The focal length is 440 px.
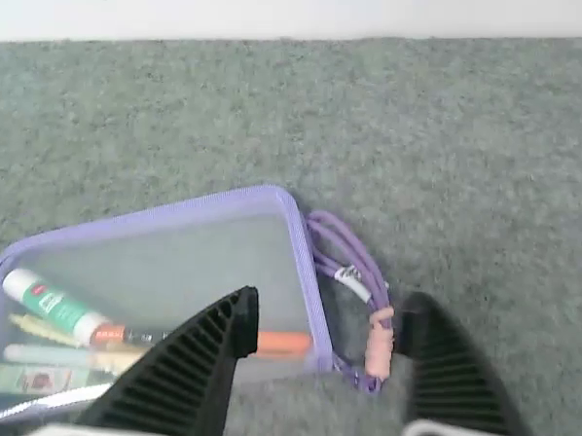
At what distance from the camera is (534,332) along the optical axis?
0.28 m

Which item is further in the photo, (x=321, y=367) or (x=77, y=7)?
(x=77, y=7)

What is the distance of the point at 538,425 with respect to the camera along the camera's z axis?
0.25 meters

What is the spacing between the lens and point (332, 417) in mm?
262

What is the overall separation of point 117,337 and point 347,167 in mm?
203

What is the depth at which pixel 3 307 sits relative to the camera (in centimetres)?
31.1

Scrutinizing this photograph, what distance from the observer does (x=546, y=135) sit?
337mm

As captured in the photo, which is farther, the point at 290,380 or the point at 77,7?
the point at 77,7

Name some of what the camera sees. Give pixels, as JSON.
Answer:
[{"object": "purple cord", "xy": [354, 246]}]

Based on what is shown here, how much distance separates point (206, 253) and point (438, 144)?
0.19 m

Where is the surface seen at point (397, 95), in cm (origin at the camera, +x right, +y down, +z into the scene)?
(8.7, -9.9, 36.2)

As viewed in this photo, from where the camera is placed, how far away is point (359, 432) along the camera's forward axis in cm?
25.8

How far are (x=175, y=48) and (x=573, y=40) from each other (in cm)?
34.3

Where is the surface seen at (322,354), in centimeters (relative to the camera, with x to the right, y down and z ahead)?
(2.0, 8.5, 27.7)

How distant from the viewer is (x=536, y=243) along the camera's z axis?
30.1 centimetres

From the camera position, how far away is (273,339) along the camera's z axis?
0.923 ft

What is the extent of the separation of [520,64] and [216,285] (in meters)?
0.30
